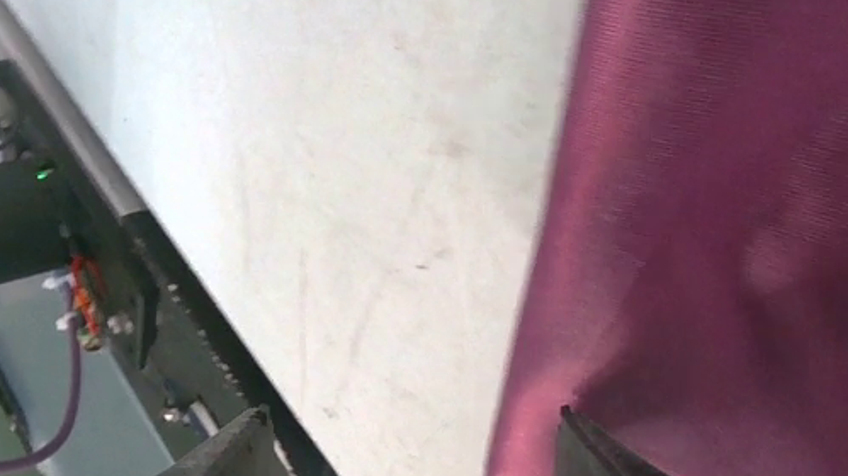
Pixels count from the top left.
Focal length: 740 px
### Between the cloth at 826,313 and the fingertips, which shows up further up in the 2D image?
the cloth at 826,313

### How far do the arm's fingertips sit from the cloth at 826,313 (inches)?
3.0

